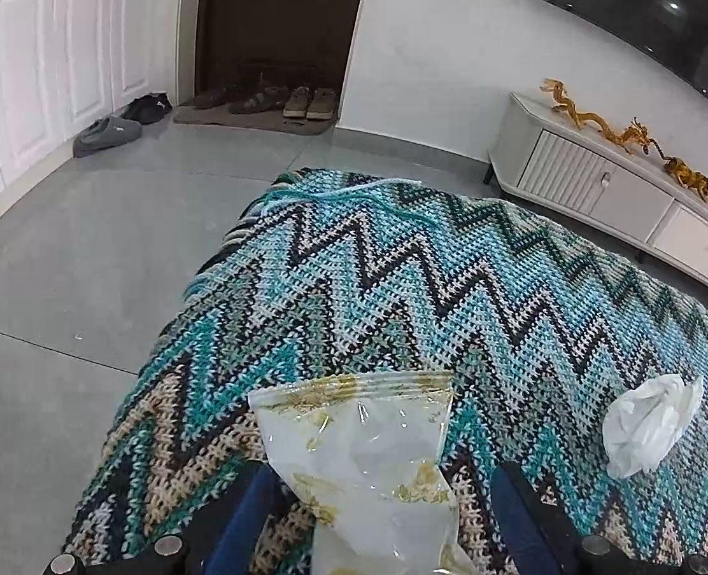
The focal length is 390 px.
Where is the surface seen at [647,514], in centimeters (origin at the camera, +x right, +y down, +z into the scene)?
(14.2, 10.2, 12.5)

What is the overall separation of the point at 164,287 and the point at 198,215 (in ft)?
1.02

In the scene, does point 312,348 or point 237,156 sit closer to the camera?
point 312,348

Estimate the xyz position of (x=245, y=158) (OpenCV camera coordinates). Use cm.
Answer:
(-40.0, -49.0, 136.9)

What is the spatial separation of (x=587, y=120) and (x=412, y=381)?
1.43 metres

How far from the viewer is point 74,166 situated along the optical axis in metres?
1.30

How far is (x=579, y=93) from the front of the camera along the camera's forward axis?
1.12 metres

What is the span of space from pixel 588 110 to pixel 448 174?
617 millimetres

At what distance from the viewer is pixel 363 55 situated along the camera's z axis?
1.26 meters

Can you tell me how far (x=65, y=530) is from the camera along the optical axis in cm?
41.2

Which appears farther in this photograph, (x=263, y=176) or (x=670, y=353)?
(x=263, y=176)

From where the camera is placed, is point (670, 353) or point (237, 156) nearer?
point (670, 353)

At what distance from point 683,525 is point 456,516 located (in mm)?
151

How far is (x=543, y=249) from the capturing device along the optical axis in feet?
0.88

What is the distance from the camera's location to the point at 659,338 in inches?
8.86

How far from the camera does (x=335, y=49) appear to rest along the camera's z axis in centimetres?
170.6

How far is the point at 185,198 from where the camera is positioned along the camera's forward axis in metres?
1.13

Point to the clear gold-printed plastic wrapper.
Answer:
[375, 490]
